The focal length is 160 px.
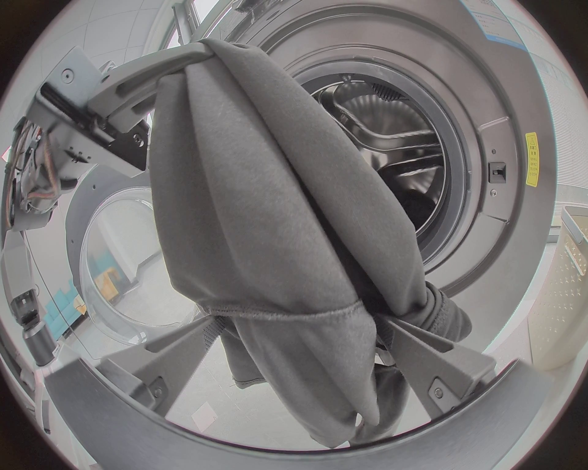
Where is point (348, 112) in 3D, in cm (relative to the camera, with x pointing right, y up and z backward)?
(15.2, 34.4, -36.3)

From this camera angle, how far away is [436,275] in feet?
0.561

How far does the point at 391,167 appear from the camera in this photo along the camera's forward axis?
367mm

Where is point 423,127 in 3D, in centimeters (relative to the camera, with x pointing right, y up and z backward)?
(32.1, 26.7, -27.8)

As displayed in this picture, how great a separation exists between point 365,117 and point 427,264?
0.395 m

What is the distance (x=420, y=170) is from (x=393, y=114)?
16.2 cm

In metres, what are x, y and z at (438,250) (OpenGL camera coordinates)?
(0.180, -0.020, -0.157)

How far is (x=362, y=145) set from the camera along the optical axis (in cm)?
37.4

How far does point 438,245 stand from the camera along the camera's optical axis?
15.4 cm

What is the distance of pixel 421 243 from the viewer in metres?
0.187

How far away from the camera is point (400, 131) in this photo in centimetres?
31.4

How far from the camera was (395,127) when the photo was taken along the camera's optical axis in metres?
0.317

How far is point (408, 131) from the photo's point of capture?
30.3cm

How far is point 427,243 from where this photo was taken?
0.168 meters
